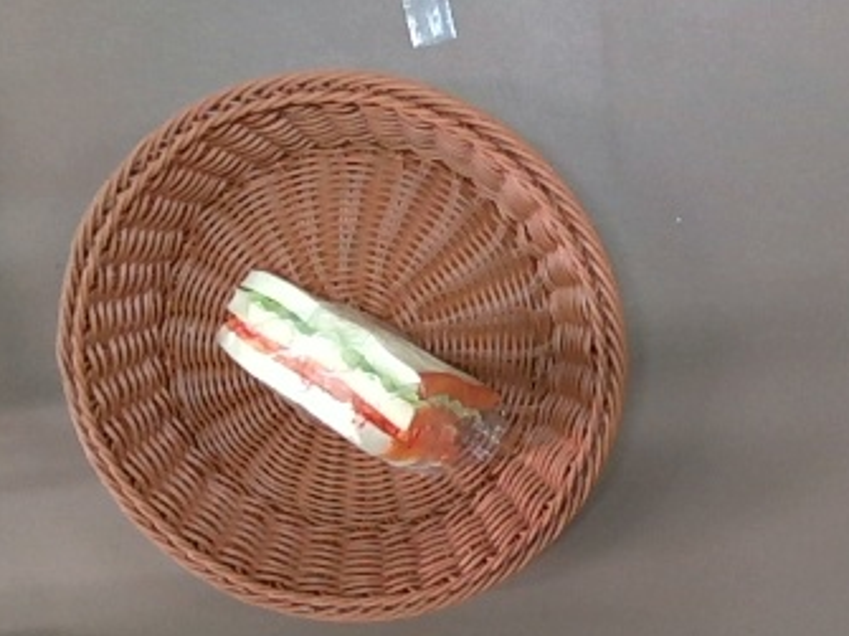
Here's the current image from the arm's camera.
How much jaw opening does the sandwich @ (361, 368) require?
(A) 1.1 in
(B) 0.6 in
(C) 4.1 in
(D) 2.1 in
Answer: (D)
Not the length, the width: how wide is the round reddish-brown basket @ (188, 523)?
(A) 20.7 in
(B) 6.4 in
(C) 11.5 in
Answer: (C)
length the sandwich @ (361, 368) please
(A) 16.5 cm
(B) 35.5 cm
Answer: (A)
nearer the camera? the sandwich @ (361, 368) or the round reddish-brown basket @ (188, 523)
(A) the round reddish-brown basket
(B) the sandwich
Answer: (B)
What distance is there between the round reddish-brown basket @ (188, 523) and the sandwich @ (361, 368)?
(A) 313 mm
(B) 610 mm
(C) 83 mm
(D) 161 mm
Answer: (D)
